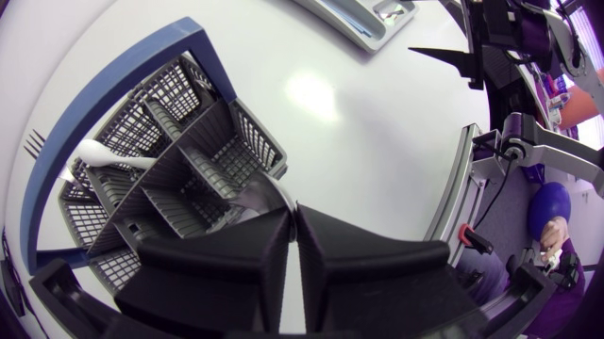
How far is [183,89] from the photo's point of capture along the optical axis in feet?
0.705

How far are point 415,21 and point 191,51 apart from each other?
55.7cm

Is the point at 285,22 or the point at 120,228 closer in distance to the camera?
the point at 120,228

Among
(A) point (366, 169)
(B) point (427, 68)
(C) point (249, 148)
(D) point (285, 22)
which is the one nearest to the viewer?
(C) point (249, 148)

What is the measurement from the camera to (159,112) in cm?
17.6

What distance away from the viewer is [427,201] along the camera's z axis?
11.98 inches

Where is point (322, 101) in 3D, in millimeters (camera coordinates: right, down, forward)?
(43, -78, 308)

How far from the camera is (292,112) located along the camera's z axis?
0.977 ft

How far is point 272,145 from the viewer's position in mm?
167

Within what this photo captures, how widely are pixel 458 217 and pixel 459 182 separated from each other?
63 mm

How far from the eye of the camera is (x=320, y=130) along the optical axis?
29.9 centimetres

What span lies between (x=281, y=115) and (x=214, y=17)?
0.236 metres

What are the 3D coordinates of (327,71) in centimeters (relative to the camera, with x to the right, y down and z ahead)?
(5.4, -13.2, 32.1)

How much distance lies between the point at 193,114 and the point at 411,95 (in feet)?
1.194

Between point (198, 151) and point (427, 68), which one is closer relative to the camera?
point (198, 151)

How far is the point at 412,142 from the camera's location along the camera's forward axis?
320 mm

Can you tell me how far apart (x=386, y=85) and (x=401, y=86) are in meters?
0.036

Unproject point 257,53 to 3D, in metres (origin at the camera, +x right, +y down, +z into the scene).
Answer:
(-0.057, -0.160, 0.311)

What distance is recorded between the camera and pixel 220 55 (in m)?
0.301

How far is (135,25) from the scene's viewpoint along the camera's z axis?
0.292m

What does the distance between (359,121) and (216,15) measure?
318 mm

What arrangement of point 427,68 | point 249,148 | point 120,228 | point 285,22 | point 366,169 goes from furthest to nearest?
point 427,68 > point 285,22 > point 366,169 > point 249,148 > point 120,228

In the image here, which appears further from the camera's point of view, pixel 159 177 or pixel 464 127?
pixel 464 127
